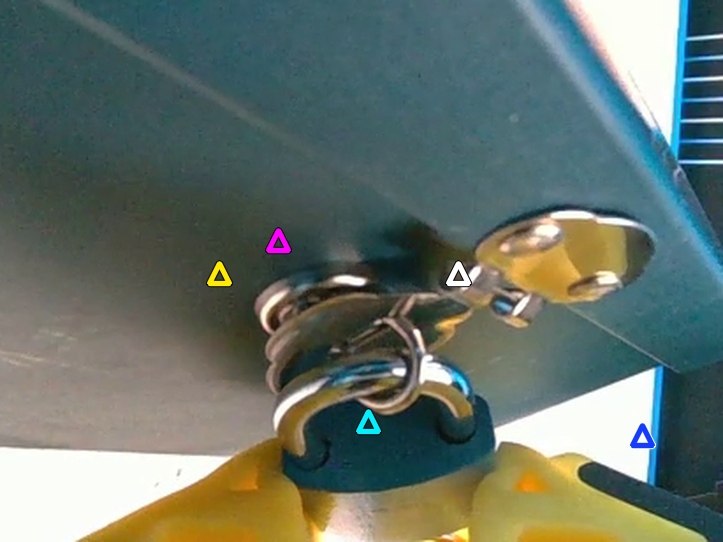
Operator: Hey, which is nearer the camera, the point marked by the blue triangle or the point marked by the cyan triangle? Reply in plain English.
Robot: The point marked by the cyan triangle, it seems.
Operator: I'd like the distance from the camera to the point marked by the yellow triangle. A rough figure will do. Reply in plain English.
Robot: Approximately 0.08 m.
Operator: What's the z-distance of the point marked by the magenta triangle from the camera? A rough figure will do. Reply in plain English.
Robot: Its depth is about 0.07 m.
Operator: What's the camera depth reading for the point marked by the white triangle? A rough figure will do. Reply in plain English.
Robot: It's roughly 0.08 m from the lens.
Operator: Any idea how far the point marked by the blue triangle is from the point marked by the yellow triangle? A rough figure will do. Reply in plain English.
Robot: They're about 0.55 m apart.
